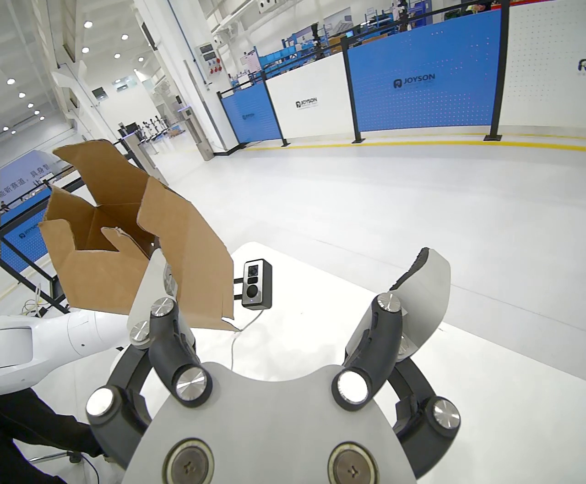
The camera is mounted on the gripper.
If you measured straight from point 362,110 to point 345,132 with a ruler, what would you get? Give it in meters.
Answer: 0.36 meters.
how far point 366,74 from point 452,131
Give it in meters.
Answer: 1.08 meters.
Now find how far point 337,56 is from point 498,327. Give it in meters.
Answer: 2.85 meters.
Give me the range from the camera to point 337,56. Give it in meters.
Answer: 2.34 meters.
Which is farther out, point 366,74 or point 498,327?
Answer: Point 366,74.
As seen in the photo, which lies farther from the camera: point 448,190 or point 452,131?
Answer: Point 452,131.
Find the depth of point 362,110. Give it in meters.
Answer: 2.52 meters.
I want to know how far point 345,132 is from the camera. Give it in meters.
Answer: 2.84 meters.
